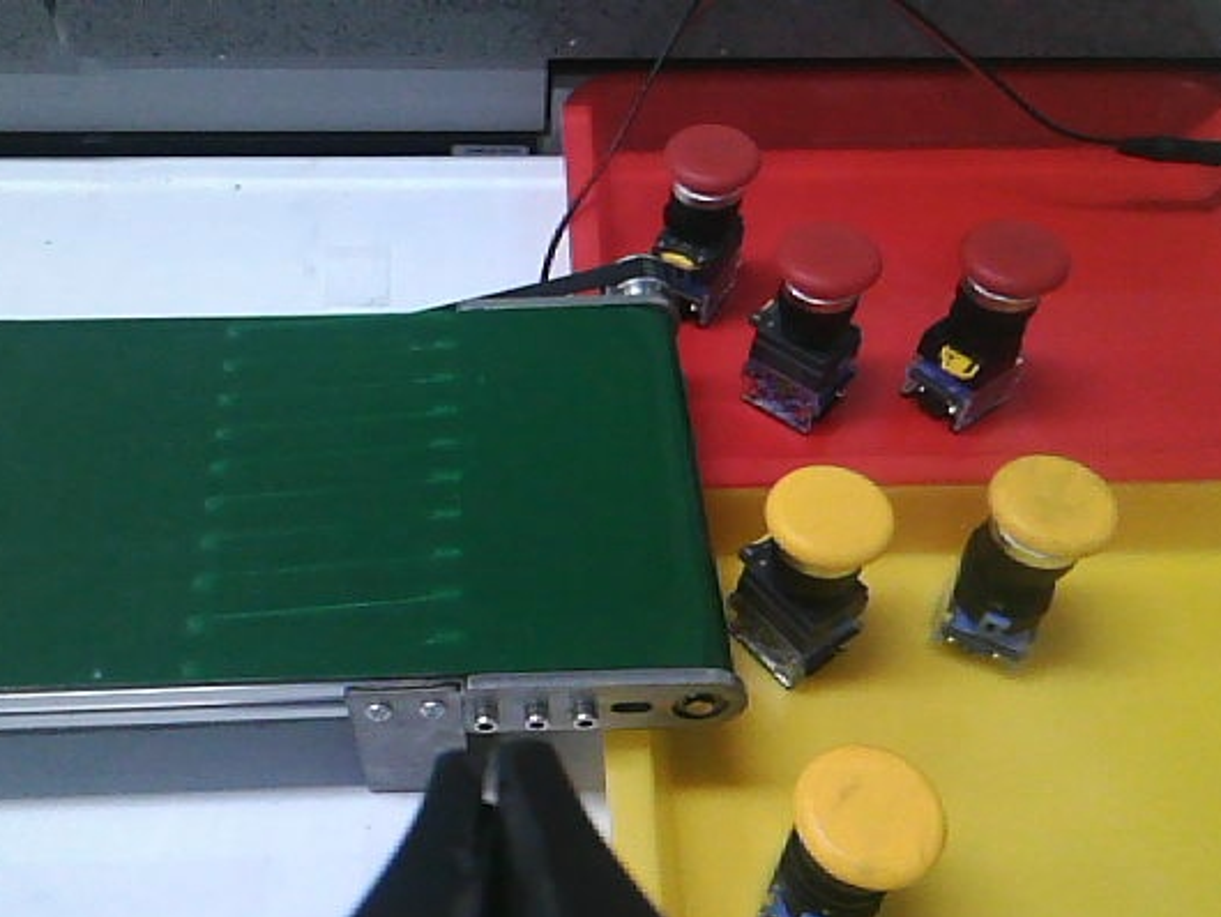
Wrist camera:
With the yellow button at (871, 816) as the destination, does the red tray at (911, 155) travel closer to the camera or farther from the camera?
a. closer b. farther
a
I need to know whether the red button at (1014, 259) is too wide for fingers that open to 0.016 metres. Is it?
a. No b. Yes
b
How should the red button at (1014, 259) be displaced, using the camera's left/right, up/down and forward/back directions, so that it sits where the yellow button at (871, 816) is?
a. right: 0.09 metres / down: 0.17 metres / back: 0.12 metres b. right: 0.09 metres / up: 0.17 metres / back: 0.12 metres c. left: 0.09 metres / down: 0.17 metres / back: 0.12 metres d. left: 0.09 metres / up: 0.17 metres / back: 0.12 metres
c
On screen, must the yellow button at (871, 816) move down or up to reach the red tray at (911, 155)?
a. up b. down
a
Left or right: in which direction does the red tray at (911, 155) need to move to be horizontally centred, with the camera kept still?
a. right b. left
b
